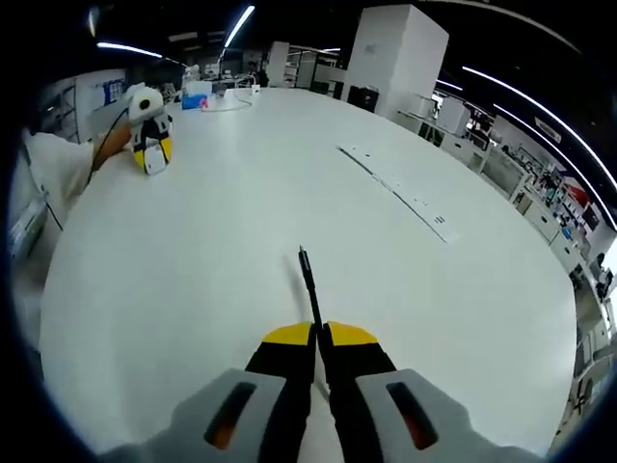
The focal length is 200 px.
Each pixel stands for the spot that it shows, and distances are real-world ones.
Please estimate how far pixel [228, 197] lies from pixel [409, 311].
23.2 cm.
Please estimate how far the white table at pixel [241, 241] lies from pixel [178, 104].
117.5 cm.
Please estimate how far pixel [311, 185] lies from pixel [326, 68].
627.5 cm.
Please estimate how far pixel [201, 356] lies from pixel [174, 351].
2.1 cm.
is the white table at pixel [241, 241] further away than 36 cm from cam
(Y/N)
N.
